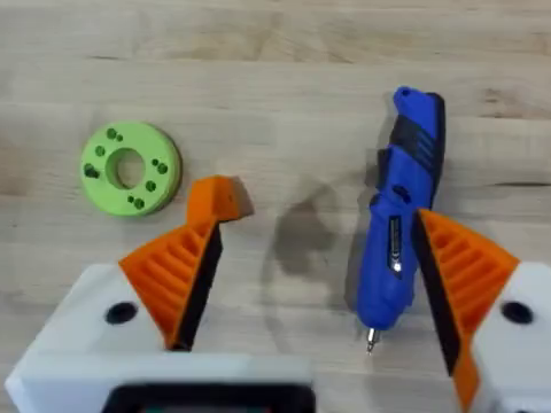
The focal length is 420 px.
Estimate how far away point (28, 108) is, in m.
0.407
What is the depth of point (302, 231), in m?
0.386
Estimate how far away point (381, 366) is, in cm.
38.1
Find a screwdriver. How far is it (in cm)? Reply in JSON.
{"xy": [400, 212], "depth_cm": 33.8}
